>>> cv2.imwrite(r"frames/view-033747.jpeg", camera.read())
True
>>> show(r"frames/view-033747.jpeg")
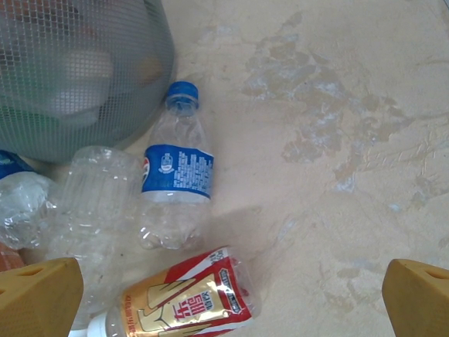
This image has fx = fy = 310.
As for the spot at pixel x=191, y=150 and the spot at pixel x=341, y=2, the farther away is the spot at pixel x=341, y=2.
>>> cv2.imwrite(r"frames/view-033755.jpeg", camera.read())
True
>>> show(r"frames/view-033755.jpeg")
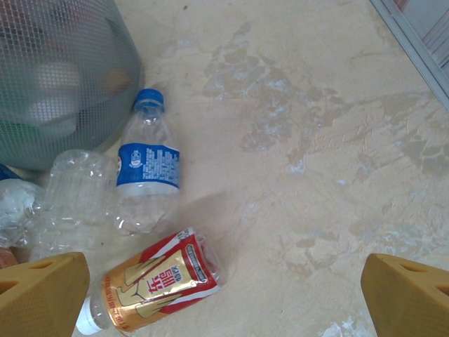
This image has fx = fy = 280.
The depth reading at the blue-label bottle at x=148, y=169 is 10.3 in.
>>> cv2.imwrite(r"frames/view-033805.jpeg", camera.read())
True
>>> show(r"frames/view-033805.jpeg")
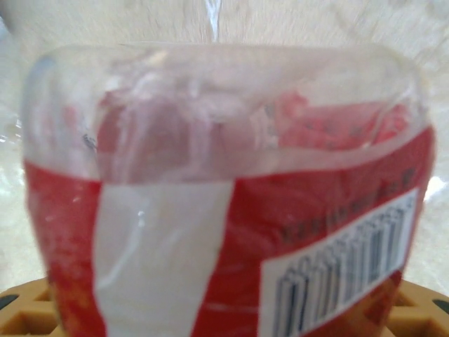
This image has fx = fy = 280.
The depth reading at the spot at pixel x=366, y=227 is 3.9 in.
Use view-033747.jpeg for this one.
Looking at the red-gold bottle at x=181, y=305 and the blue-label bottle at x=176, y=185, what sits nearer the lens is the red-gold bottle.
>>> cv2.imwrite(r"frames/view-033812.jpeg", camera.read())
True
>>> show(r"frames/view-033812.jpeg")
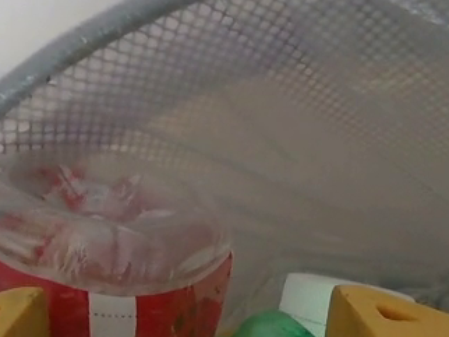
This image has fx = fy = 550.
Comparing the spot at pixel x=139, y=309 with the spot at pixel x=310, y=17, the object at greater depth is the spot at pixel x=310, y=17.
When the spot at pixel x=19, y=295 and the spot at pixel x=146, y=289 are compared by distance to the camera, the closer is the spot at pixel x=19, y=295.
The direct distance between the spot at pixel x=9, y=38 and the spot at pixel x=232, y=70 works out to 14.4 in.
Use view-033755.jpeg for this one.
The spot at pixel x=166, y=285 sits 8.6 in from the camera.
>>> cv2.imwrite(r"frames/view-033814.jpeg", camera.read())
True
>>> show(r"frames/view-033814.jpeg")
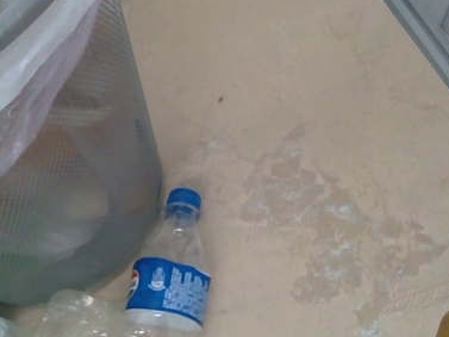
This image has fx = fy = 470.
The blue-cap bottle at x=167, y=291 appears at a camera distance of 13.8 in.
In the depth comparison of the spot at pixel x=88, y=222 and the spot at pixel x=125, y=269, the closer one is the spot at pixel x=88, y=222.
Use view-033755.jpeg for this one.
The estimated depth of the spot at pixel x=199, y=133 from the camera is 12.5 in.
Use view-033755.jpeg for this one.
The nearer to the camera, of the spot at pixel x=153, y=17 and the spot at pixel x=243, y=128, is the spot at pixel x=243, y=128.
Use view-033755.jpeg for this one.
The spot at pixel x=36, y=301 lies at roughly 2.8 in from the camera.
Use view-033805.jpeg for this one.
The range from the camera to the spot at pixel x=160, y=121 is 4.2 in.
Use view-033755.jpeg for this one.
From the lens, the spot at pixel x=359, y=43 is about 13.0 in away.
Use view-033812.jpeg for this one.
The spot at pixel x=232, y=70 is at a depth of 5.6 in.
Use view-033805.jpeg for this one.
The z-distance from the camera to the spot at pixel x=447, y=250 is 3.8 in.
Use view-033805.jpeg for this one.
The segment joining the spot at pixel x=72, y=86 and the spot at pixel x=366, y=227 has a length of 5.0 in.
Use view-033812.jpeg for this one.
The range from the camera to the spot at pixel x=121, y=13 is 5.0 in.
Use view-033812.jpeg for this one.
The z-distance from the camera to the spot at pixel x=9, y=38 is 17.6 in.
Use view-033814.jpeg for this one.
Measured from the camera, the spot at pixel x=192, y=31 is 21.5 in away.
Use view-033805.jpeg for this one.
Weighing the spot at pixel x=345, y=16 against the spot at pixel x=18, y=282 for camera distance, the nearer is the spot at pixel x=345, y=16.
